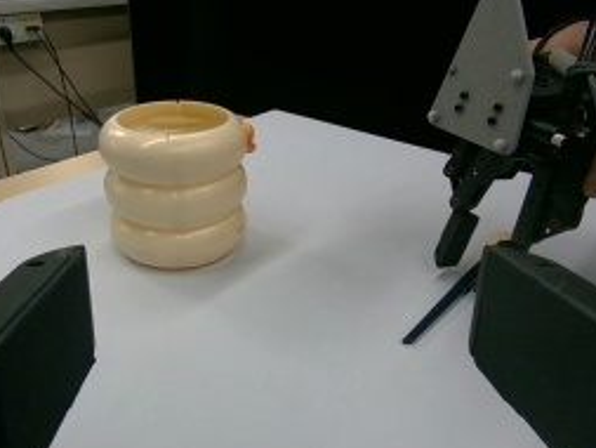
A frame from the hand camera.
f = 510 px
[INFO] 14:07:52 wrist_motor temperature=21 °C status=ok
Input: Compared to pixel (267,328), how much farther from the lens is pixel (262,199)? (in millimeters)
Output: ~161 mm
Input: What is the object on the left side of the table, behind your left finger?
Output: A cream-coloured ringed container
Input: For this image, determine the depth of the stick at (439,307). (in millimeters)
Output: ~343 mm
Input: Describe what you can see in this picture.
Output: A cream-coloured container with three rounded rings stands on a white table, while another black robotic gripper on the right is near a thin dark stick, and two dark gripper fingers frame the view.
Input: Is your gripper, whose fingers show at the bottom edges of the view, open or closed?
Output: Open
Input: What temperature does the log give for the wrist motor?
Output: The log gives the wrist motor temperature as 21 °C.
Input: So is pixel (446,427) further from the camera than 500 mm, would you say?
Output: no
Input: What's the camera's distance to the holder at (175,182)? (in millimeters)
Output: ~323 mm
